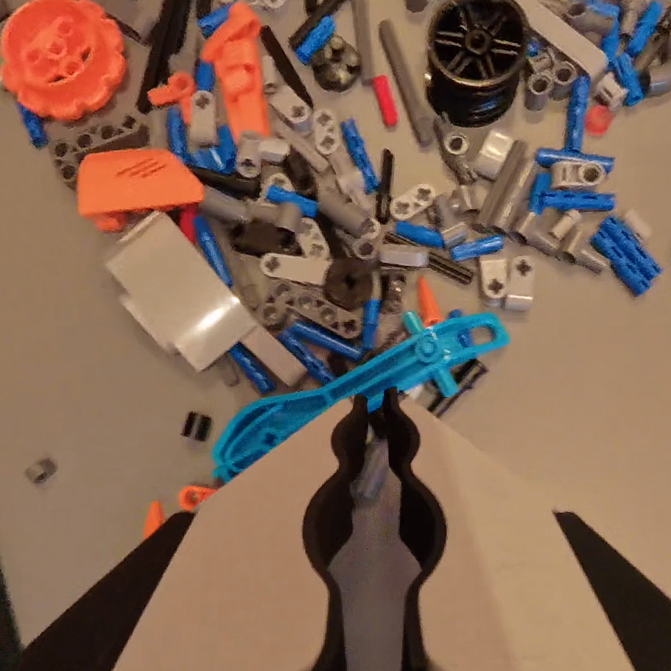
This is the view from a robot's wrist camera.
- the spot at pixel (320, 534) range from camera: 0.09 metres
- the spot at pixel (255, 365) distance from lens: 0.19 metres
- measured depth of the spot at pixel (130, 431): 0.19 metres
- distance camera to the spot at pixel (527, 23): 0.19 metres
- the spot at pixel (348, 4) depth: 0.23 metres
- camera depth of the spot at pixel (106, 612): 0.07 metres
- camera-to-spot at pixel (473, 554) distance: 0.08 metres
